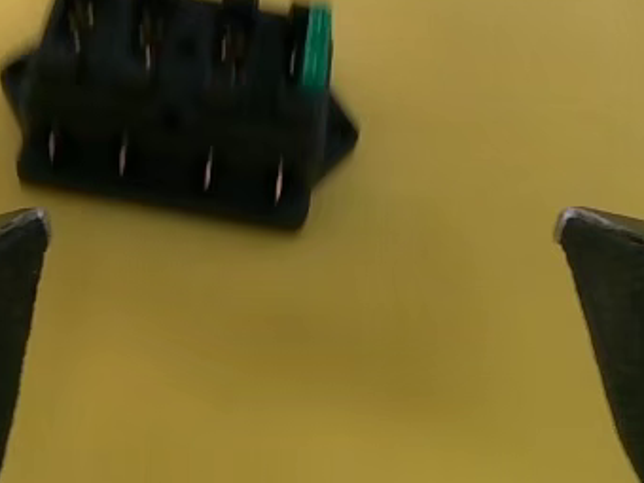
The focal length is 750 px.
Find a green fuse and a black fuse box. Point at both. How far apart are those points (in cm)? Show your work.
Green fuse: at (315, 67), depth ≈ 15.1 cm
Black fuse box: at (160, 95), depth ≈ 15.1 cm
Offset in the image plane ≈ 3.2 cm
Depth offset = 15.1 − 15.1 = 0.0 cm
Straight-line distance = √(offset in the image plane² + depth offset²) = √(3.2² + 0.0²) = 3.2 cm
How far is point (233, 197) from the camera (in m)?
0.160
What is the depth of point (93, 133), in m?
0.157
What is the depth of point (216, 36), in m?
0.160
